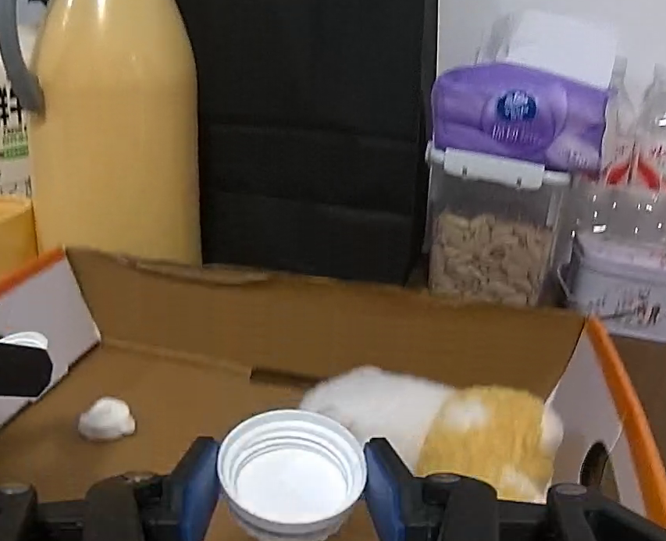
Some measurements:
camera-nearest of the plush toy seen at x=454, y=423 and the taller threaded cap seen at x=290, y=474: the taller threaded cap
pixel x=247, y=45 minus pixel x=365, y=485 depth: 362 mm
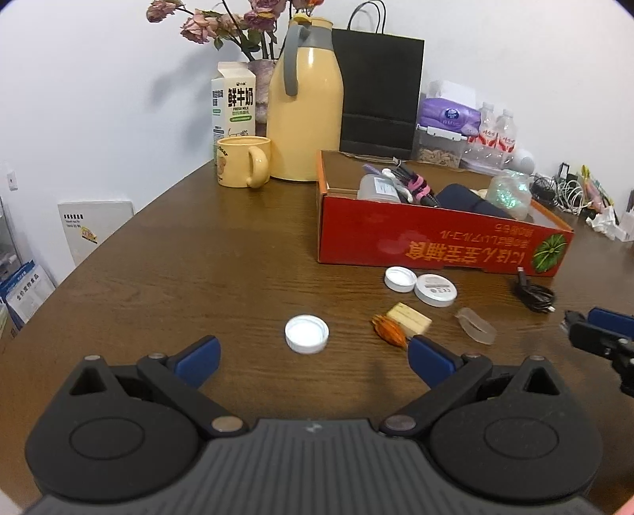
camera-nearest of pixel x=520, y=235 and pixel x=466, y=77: pixel x=520, y=235
